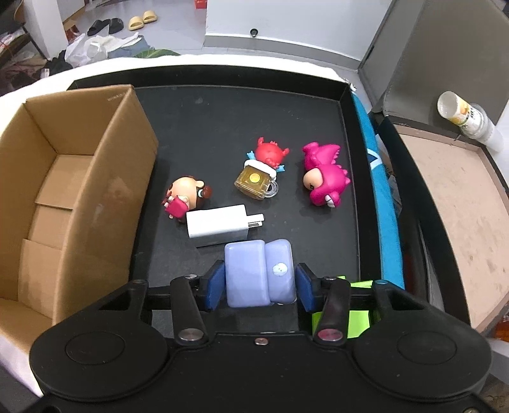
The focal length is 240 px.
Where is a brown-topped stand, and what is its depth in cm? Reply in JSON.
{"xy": [452, 203], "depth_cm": 29.8}
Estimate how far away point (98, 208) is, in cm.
12.3
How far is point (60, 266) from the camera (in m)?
0.089
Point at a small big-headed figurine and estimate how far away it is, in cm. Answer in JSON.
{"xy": [186, 194], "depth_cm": 19.0}
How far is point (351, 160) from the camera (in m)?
0.260
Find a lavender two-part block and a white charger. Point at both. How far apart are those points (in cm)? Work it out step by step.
Lavender two-part block: at (245, 273), depth ~ 13.1 cm
White charger: at (216, 226), depth ~ 17.9 cm
Difference in the image plane ~ 3.5 cm
Depth difference = 17.9 - 13.1 = 4.8 cm
Distance = sqrt(difference in the image plane**2 + depth difference**2) = sqrt(3.5**2 + 4.8**2) = 5.9 cm
